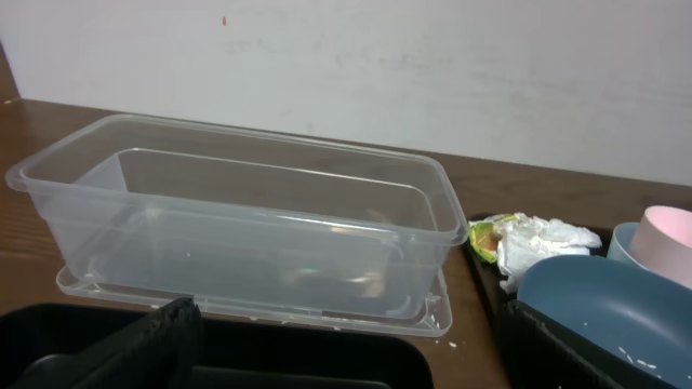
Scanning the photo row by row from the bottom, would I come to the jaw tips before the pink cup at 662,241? yes
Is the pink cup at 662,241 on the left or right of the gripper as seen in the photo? right
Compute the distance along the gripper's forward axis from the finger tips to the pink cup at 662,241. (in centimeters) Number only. 19.4
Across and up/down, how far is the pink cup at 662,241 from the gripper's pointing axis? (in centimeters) 28.4 to the right; 10.3 down
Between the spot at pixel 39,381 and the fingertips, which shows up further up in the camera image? the fingertips
